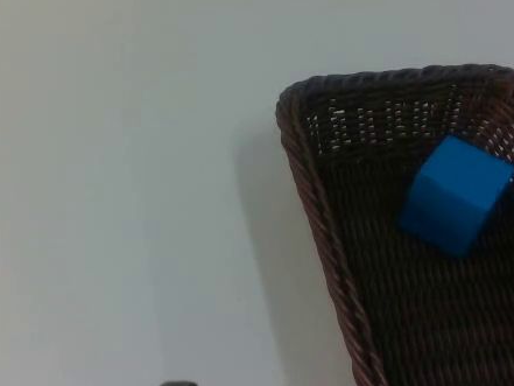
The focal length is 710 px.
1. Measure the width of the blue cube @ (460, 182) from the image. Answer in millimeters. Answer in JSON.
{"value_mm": 49}
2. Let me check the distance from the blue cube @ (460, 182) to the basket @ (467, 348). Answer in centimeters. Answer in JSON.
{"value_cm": 10.4}
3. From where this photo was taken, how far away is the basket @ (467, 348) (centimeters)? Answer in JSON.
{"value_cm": 44.5}
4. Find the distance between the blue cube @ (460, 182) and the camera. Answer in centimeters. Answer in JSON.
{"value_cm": 45.6}
